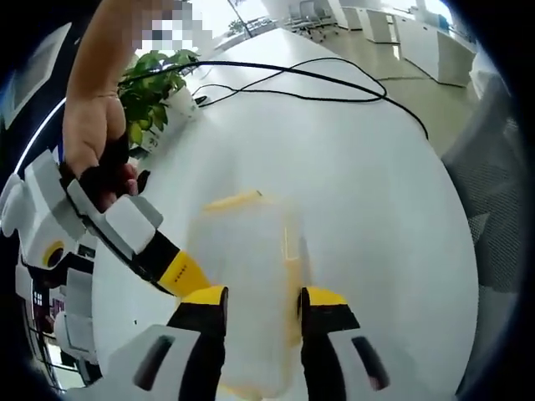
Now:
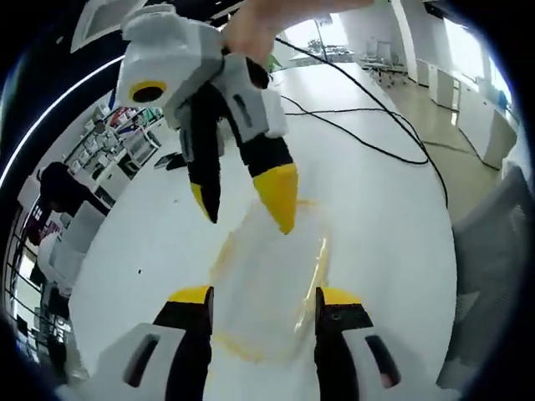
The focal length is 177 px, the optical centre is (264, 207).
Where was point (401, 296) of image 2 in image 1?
[407, 269]
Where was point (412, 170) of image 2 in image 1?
[370, 109]
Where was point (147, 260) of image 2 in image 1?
[134, 305]
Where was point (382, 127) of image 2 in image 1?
[323, 76]
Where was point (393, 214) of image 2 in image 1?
[365, 168]
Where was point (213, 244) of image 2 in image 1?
hidden
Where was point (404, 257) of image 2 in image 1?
[396, 219]
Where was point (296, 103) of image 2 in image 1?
[225, 86]
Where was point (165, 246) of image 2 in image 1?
[143, 286]
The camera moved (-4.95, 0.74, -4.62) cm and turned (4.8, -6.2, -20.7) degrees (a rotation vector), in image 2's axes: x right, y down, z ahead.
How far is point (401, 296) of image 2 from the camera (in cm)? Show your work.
In image 1: (407, 269)
Lens distortion: too large to triangulate
Depth ~ 14.9 cm
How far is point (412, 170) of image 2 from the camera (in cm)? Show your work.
In image 1: (370, 109)
Lens distortion: too large to triangulate
Depth ~ 24.9 cm
